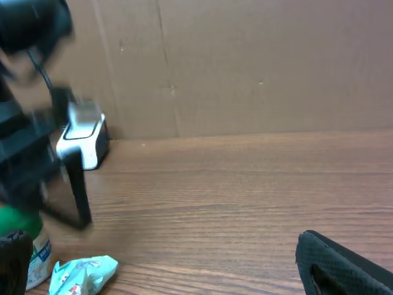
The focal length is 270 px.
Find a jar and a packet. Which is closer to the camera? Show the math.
Jar: at (7, 220), depth ~ 30.6 cm
Packet: at (83, 274), depth ~ 27.6 cm
Compare the depths: 27.6 < 30.6
Closer: packet
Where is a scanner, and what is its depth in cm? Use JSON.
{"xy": [85, 132], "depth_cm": 58.3}
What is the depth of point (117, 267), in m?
0.329
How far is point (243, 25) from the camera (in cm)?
52.8
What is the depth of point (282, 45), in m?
0.526
